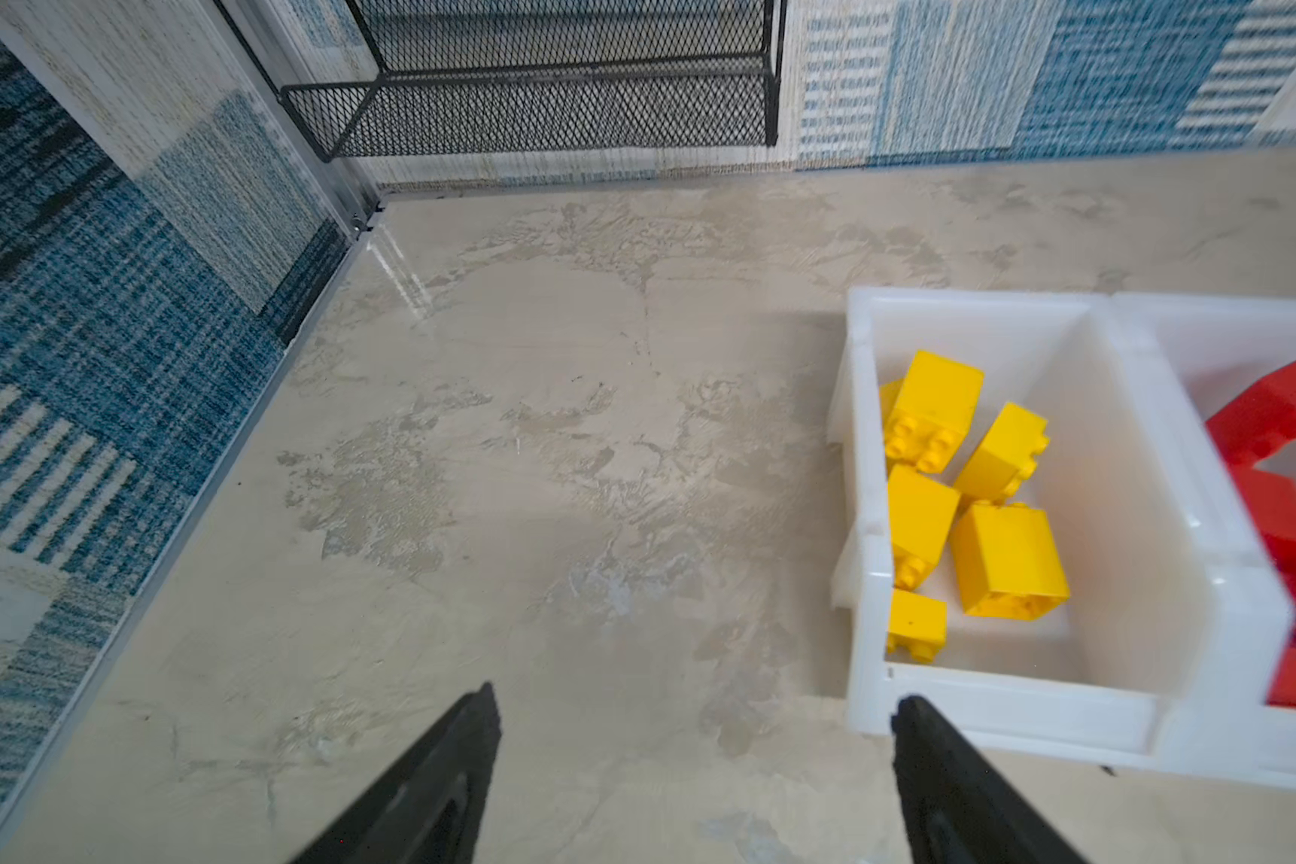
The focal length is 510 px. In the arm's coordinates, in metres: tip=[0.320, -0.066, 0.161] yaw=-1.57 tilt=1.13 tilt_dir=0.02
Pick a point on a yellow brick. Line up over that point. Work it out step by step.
Yellow brick: pixel (1001, 540)
Where the gripper would land: (723, 797)
Offset right in the image ~ 0.126 m
Offset up in the image ~ 0.085 m
Image right, in the arm's axes = (cos(yaw), sin(yaw)) = (cos(-1.57), sin(-1.57)) = (0.001, -1.000)
Image up, in the arm's axes = (-sin(yaw), cos(yaw)) = (1.000, 0.001)
Move = offset right * image right + offset up * image up = 0.126 * (0.001, -1.000) + 0.085 * (1.000, 0.001) = (0.085, -0.126) m
New position = tip + move = (0.320, -0.066) + (0.085, -0.126) = (0.405, -0.192) m
Distance to move = sqrt(0.085**2 + (-0.126)**2) = 0.152 m
Lined up before moving (within 0.02 m)? 0.152 >= 0.02, so no
